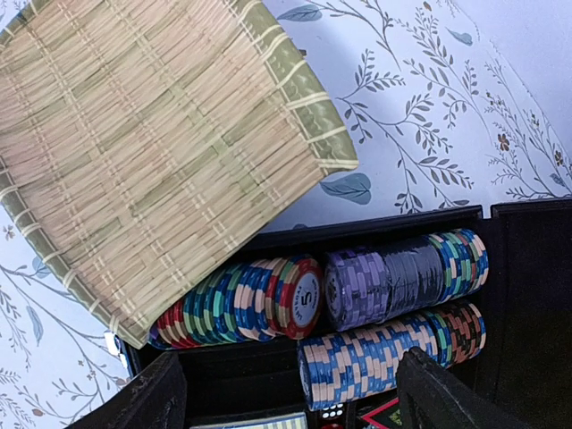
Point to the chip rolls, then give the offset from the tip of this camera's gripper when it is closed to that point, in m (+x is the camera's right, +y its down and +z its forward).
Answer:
[241,304], offset (-0.021, -0.013, 0.032)

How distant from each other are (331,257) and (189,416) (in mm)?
115

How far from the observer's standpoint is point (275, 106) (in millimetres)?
125

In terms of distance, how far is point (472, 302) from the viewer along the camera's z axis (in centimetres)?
15.2

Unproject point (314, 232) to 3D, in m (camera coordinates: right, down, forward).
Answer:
(0.012, 0.009, 0.138)

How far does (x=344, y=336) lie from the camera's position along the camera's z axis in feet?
0.46

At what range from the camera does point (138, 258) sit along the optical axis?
11.8 centimetres

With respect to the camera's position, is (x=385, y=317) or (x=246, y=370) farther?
(x=246, y=370)

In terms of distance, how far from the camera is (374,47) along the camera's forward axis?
0.18 m

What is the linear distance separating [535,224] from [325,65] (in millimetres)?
154

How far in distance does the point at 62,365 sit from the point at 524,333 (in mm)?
293

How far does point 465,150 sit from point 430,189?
4.4cm

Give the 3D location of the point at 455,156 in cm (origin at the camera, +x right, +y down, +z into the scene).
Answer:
(11.5, -3.8, 18.5)

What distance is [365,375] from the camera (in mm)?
128

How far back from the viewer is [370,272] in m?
0.13

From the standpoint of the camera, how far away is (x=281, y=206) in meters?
0.12
